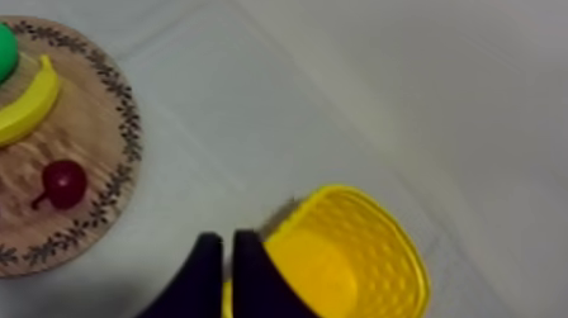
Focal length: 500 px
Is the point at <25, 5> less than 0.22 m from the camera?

no

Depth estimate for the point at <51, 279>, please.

Roughly 0.438 m from the viewpoint.

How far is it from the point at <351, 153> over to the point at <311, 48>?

My estimate is 0.151 m.

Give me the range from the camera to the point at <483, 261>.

Around 0.685 m.

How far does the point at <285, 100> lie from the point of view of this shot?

Around 0.643 m.

